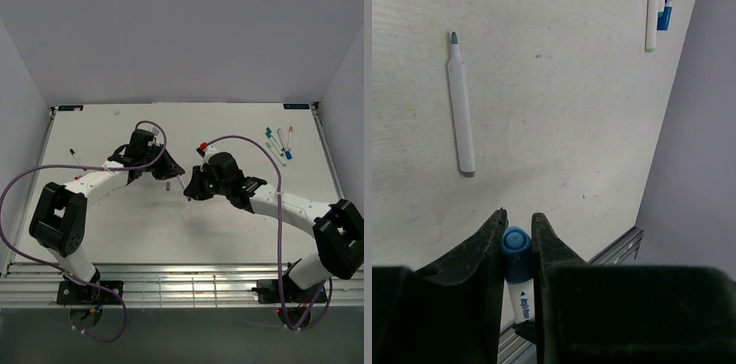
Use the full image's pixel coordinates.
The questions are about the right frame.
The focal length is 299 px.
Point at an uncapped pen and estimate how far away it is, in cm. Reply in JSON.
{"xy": [462, 113], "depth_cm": 23.0}
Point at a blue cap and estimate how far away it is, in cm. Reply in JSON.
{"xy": [515, 244], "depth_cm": 12.4}
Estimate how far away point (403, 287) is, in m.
0.04
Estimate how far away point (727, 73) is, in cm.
55.9
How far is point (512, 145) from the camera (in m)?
0.30
